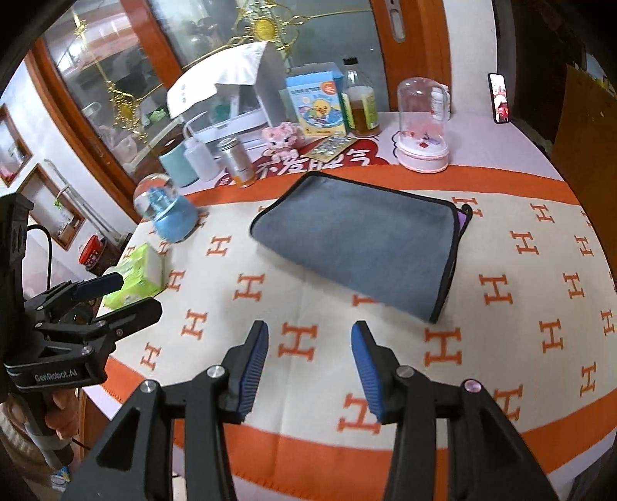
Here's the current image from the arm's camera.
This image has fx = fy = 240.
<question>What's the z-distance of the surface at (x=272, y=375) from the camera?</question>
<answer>264 mm</answer>
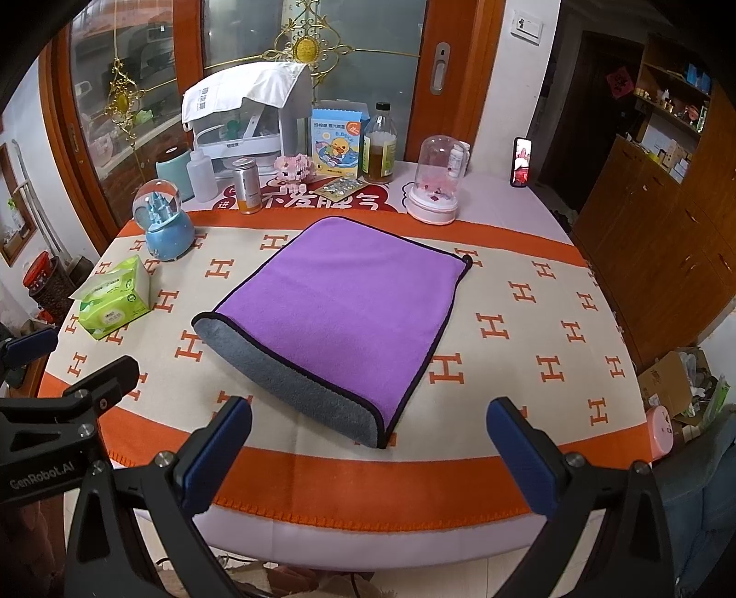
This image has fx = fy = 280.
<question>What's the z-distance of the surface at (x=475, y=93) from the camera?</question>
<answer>543 mm</answer>
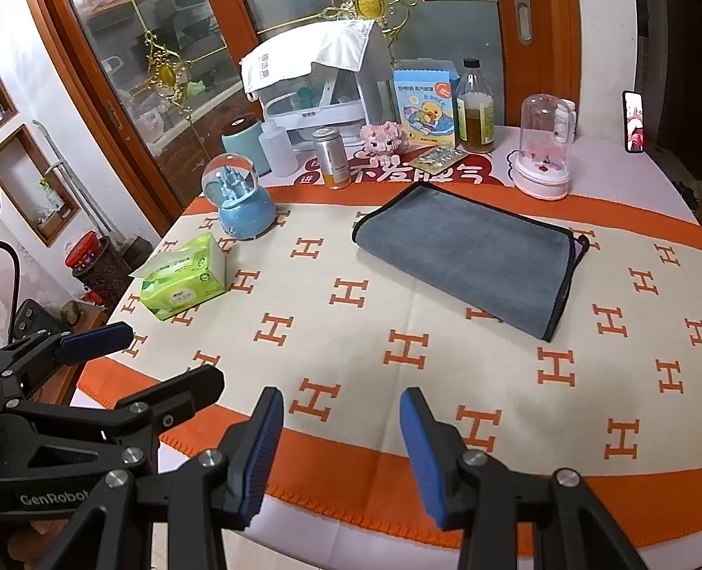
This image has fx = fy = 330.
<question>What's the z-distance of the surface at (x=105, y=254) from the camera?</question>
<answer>1220 mm</answer>
